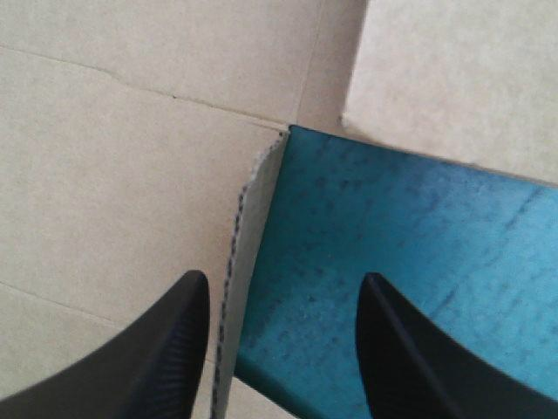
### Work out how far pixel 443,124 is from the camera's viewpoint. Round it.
Roughly 10 cm

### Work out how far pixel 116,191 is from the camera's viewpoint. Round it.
Roughly 18 cm

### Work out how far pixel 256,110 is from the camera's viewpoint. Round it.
Roughly 17 cm

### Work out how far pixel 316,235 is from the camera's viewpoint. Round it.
Roughly 17 cm

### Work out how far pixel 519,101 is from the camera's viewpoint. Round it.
Roughly 10 cm

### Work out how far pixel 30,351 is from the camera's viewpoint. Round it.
Roughly 20 cm

